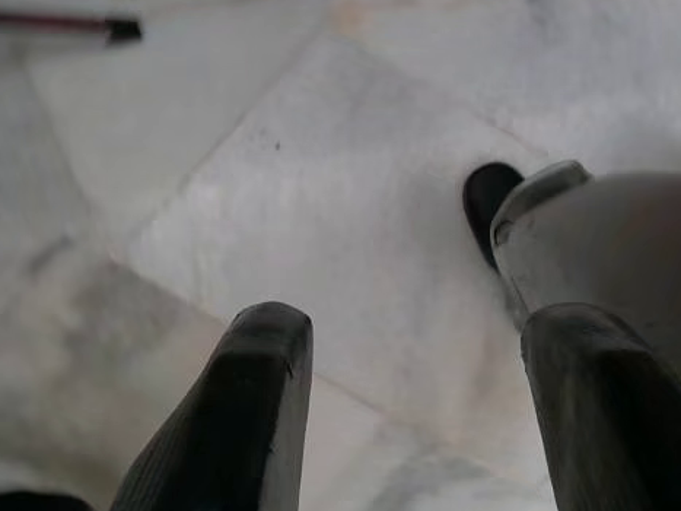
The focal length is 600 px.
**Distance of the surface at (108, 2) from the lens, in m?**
0.627 metres.

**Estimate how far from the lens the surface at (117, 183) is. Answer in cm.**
65.0 centimetres.

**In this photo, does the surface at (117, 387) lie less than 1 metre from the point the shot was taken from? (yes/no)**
Yes.

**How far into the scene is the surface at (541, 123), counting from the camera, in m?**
0.592 metres.

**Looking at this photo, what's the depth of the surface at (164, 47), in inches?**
24.7 inches.

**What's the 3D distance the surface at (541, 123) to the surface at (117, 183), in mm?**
446 millimetres.

